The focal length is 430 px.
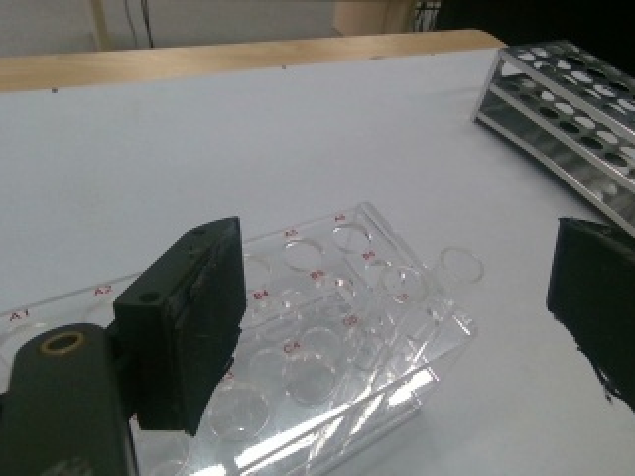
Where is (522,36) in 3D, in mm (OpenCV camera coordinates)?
(545, -534, 1095)

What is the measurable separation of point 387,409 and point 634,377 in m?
0.15

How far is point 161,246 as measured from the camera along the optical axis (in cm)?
26.1

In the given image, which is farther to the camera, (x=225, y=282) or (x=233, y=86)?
(x=233, y=86)

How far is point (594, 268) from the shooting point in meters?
0.08

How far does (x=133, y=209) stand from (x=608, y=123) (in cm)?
34.0

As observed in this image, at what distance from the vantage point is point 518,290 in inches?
10.69

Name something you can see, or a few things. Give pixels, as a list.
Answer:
- clear plastic rack (330, 328)

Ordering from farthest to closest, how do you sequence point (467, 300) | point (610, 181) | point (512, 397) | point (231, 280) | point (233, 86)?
point (233, 86), point (610, 181), point (467, 300), point (512, 397), point (231, 280)

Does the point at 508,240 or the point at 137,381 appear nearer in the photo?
the point at 137,381

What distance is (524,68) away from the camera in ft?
1.16

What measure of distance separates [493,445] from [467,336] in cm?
8.1

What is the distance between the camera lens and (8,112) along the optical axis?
0.33 m

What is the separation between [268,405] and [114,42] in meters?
1.66

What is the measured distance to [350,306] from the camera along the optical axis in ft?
0.54

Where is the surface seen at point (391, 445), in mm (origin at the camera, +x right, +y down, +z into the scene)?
(35, 96, 197)

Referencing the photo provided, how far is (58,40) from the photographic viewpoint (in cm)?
177.6

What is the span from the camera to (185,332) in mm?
69
